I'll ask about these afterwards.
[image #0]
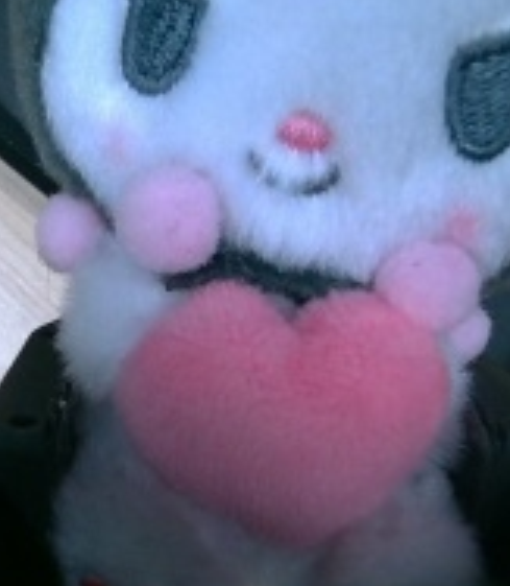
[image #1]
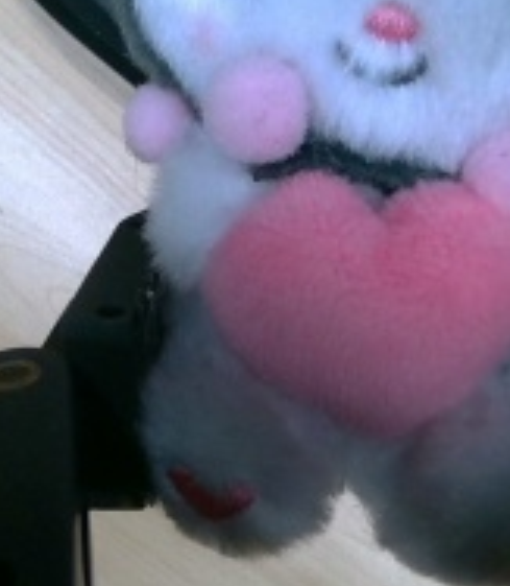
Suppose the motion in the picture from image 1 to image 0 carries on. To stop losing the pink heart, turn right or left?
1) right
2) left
2) left
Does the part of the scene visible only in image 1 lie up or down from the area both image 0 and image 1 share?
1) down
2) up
1) down
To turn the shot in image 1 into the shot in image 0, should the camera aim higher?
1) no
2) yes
2) yes
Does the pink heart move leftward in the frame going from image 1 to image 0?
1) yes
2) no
1) yes
